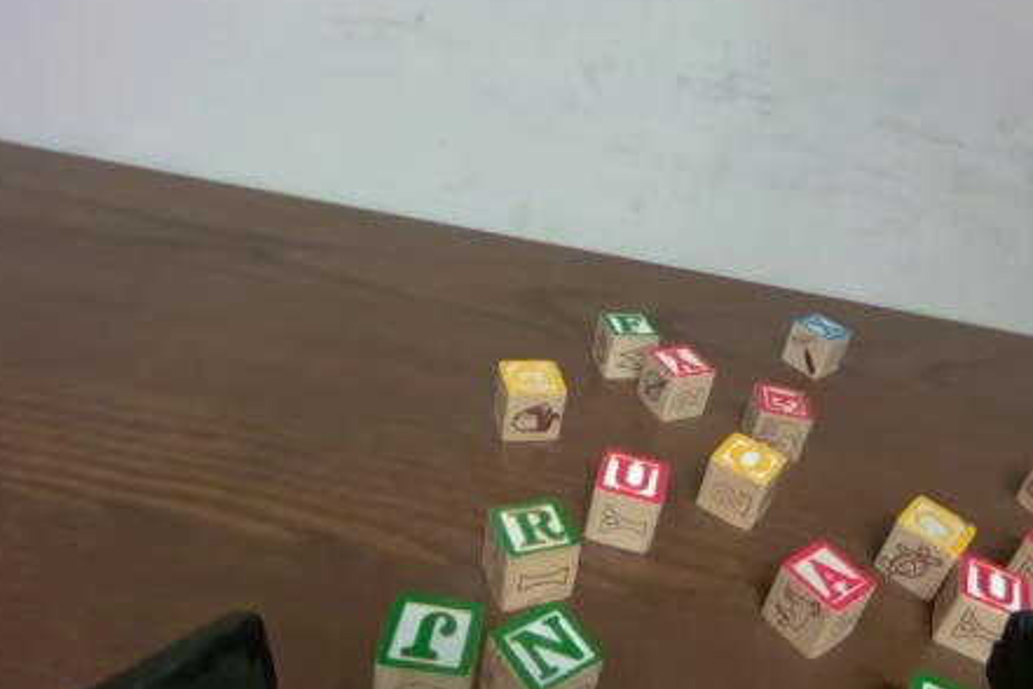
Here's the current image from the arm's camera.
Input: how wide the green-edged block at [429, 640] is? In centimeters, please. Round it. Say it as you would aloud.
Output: three centimetres
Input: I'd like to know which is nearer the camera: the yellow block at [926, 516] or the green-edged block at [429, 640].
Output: the green-edged block
